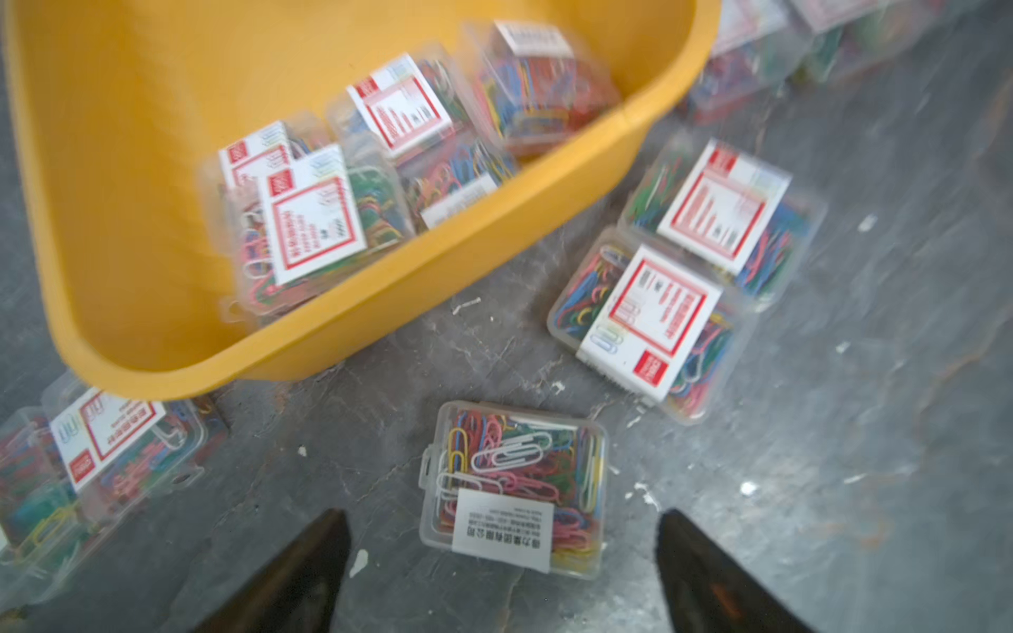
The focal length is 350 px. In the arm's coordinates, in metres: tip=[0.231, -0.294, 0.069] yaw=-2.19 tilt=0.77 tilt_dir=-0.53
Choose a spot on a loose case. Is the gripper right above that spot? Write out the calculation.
Loose case: at (515, 482)
Going straight down, the gripper lands at: (512, 497)
Error right in the picture ≈ 0.001 m
Error up in the picture ≈ 0.004 m
Picture right, in the arm's axes = (cos(yaw), sin(yaw)) = (cos(-2.19), sin(-2.19)) = (-0.580, -0.814)
Picture up, in the arm's axes = (-sin(yaw), cos(yaw)) = (0.814, -0.580)
Move = error right * picture right + error up * picture up = 0.001 * (-0.580, -0.814) + 0.004 * (0.814, -0.580) = (0.003, -0.003) m
New position = tip + move = (0.231, -0.294) + (0.003, -0.003) = (0.234, -0.297) m
Length of the move = sqrt(0.003^2 + (-0.003)^2) = 0.004 m
Lined up (within 0.02 m)? 0.004 < 0.02, so yes
